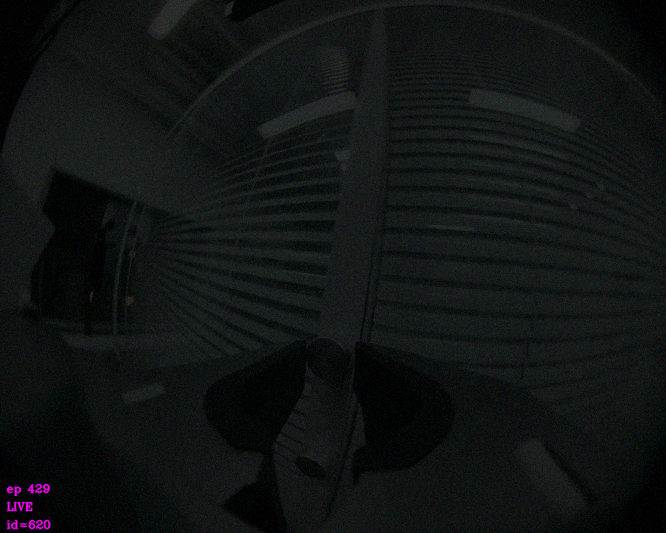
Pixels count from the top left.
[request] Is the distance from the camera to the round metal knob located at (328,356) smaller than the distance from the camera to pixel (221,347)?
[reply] Yes
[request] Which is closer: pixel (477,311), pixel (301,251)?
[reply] Pixel (477,311)
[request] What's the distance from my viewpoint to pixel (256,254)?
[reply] 21.4cm
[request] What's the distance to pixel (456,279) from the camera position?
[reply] 11.1cm
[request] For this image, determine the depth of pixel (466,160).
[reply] 12.0cm
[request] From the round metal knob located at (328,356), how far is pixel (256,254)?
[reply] 16.2cm
